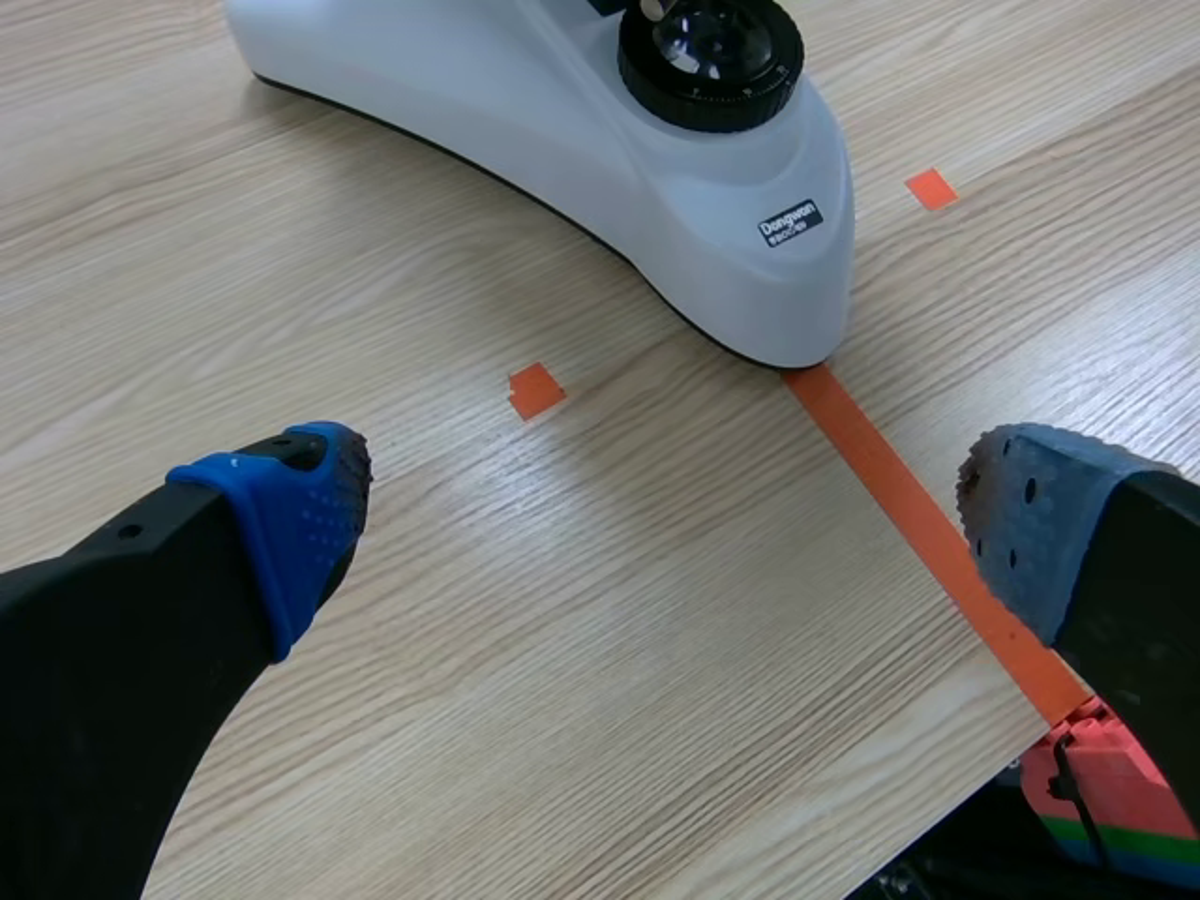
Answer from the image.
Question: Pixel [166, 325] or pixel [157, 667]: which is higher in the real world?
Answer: pixel [157, 667]

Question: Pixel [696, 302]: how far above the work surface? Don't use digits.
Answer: three centimetres

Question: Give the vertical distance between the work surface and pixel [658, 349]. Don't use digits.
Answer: zero centimetres

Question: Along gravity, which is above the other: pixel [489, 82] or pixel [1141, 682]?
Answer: pixel [1141, 682]

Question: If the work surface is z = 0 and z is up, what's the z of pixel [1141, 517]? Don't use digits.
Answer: nineteen centimetres

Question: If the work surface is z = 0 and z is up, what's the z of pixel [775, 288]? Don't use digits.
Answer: five centimetres

